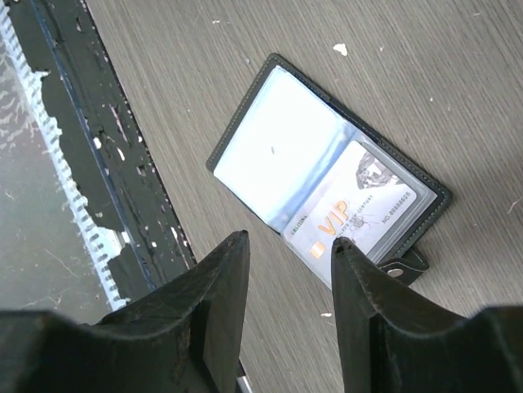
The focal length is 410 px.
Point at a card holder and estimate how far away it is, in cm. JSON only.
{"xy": [327, 176], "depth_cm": 27.0}
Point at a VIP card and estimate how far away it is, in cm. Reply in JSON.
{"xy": [355, 211], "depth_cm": 26.3}
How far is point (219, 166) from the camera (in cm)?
31.2
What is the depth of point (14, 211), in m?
0.47
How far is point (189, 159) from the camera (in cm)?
33.9
